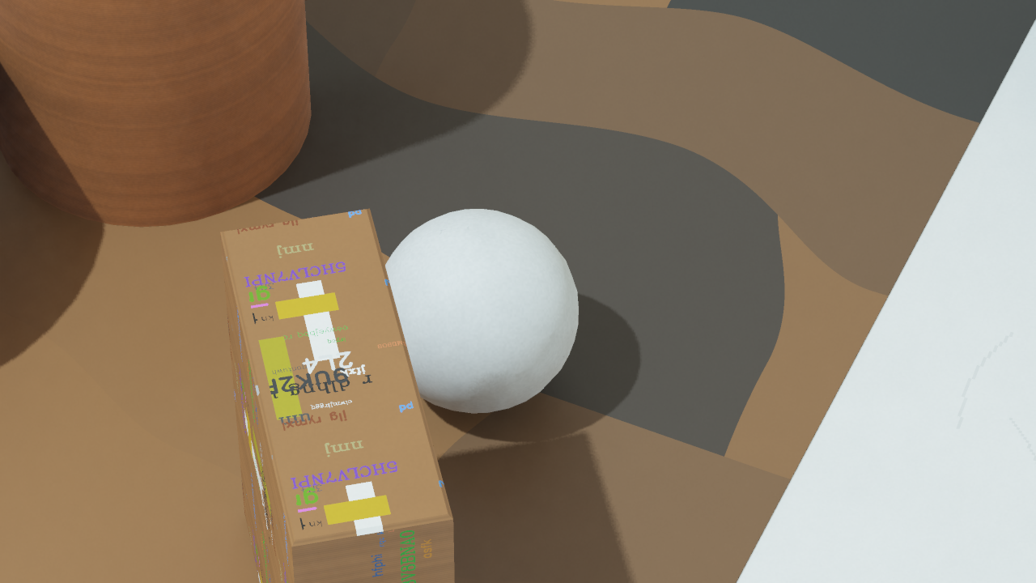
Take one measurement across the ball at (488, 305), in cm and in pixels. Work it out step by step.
True span: about 4.2 cm
Edges: (462, 209), (515, 405)
Span in pixels = sqrt((515 - 462)^2 + (405 - 209)^2) = 203 px
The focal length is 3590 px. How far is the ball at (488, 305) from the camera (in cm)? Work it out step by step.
Depth = focal length * true span / span in pixels = 3590 * 4.2 / 203 = 74.3 cm
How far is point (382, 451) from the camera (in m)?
0.642
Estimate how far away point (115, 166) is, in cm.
78.5
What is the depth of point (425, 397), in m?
0.748
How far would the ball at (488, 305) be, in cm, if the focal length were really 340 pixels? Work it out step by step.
Depth = focal length * true span / span in pixels = 340 * 4.2 / 203 = 7.0 cm
